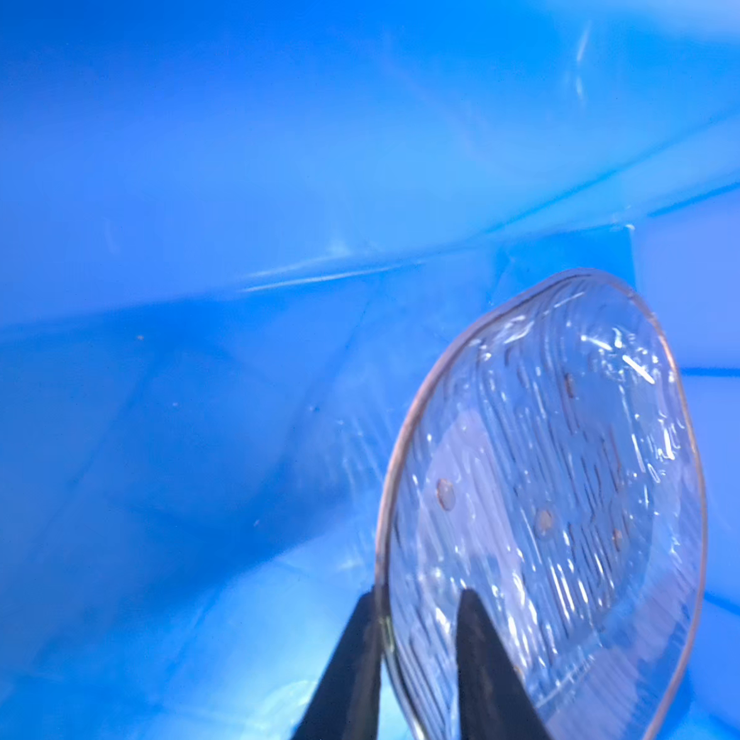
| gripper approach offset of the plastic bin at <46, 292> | 2.3 cm |
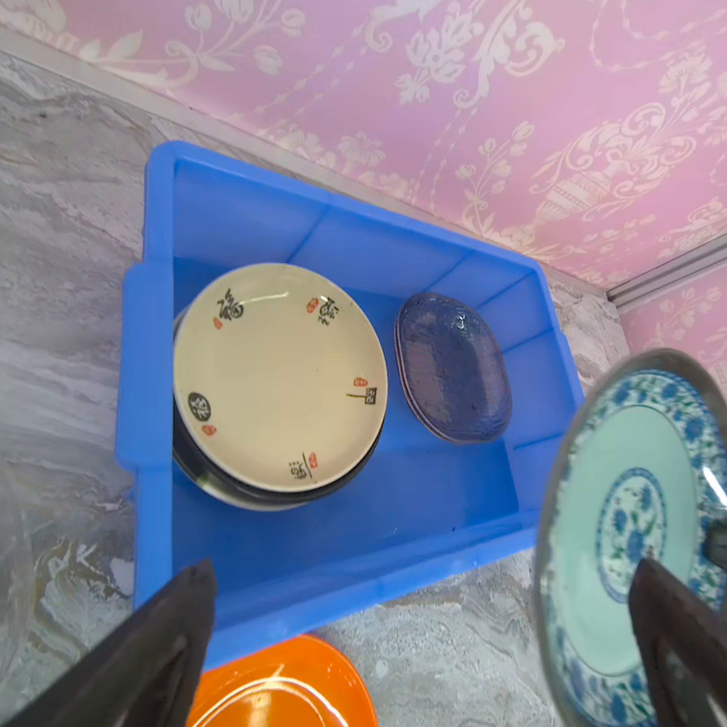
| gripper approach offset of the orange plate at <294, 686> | 8.8 cm |
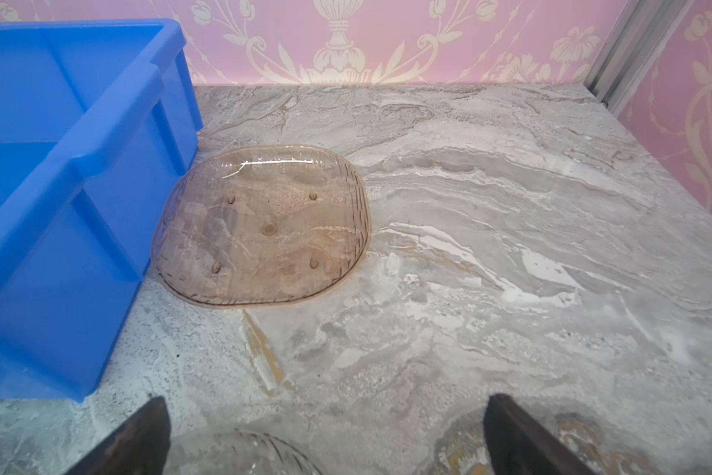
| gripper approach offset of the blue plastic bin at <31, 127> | 25.1 cm |
